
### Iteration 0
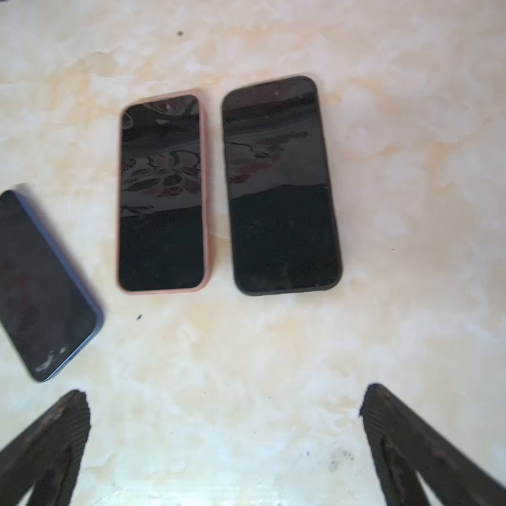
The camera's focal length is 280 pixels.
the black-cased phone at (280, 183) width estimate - 7 cm

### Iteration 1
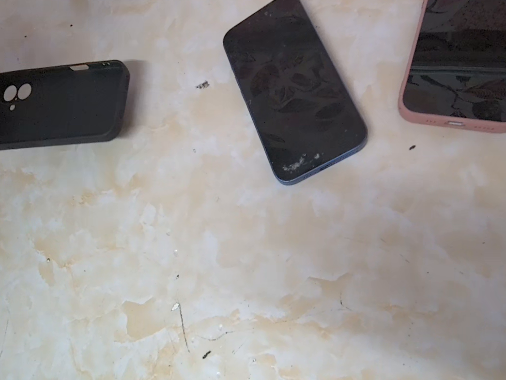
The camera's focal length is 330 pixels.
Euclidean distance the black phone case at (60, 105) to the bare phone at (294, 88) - 22 cm

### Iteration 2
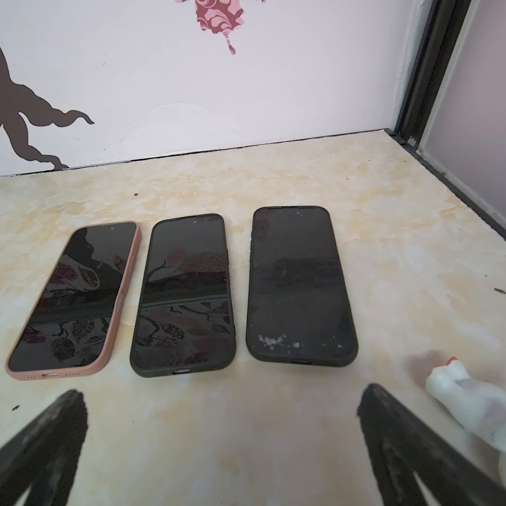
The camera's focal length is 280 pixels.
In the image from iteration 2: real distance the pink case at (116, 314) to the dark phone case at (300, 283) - 15 cm
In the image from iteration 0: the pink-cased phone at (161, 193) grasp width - 7 cm
